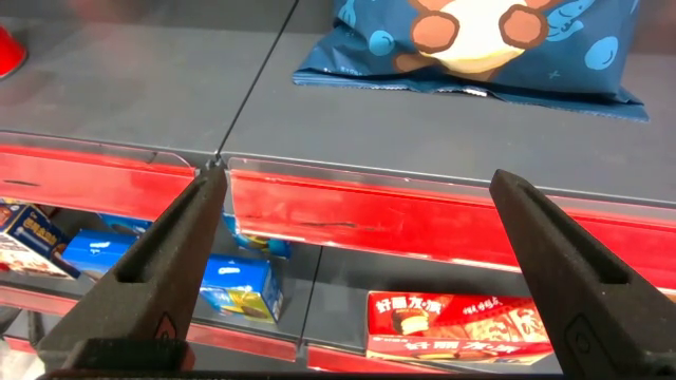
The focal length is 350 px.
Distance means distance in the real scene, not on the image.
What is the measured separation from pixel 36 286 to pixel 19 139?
530 millimetres

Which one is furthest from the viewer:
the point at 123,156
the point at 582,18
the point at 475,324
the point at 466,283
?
the point at 466,283

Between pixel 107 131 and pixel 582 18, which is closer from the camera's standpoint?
pixel 582 18

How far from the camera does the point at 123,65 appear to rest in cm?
25.4

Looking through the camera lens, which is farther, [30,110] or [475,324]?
[475,324]

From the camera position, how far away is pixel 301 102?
21.4 cm

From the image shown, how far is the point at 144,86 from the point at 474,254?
9.45 inches

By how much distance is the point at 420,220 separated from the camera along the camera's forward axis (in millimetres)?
182

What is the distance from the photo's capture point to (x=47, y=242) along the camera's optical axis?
531mm

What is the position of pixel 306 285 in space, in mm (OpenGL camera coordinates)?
(-47, -153, -547)

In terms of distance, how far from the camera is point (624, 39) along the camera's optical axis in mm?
169

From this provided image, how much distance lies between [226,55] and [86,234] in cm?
42.3

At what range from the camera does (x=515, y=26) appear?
168mm

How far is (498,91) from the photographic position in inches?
8.14

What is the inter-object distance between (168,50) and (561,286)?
0.28 metres

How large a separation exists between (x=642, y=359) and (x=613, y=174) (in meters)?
0.15

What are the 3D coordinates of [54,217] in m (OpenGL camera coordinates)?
(-0.468, -0.048, -0.569)

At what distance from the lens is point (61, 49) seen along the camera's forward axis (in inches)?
10.78

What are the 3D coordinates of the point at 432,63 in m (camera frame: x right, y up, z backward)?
(0.054, 0.071, -0.194)

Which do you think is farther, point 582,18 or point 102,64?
point 102,64

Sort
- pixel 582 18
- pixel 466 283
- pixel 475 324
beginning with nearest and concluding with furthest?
pixel 582 18 → pixel 475 324 → pixel 466 283

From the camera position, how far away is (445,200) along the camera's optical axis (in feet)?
0.57

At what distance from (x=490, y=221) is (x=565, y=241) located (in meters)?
0.09
